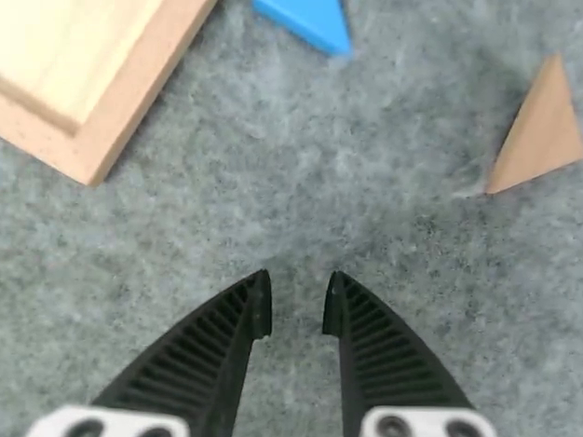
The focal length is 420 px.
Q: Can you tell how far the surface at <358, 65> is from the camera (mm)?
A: 137
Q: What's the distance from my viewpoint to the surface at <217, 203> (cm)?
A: 13.4
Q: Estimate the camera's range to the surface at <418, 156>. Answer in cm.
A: 14.2
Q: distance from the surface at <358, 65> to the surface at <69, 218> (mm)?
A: 102
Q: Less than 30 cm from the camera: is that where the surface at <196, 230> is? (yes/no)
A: yes
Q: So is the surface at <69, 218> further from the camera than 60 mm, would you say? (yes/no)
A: yes
